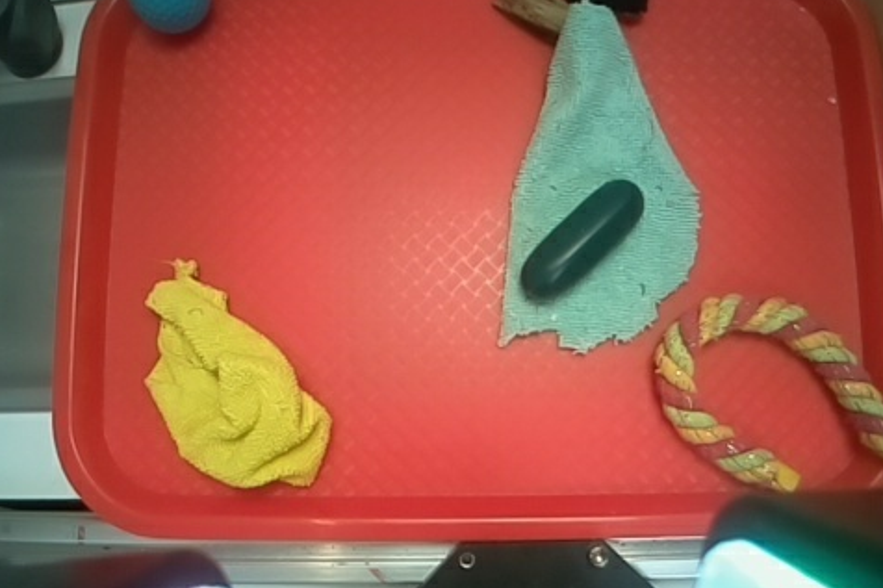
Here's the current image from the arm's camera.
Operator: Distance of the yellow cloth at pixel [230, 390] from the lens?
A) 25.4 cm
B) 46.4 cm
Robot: A)
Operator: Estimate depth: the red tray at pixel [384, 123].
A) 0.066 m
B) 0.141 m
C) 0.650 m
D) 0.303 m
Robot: D)
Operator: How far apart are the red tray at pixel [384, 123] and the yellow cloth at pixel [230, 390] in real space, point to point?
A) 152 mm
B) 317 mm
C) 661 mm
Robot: A)
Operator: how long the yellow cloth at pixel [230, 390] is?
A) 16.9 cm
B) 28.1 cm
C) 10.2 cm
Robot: C)
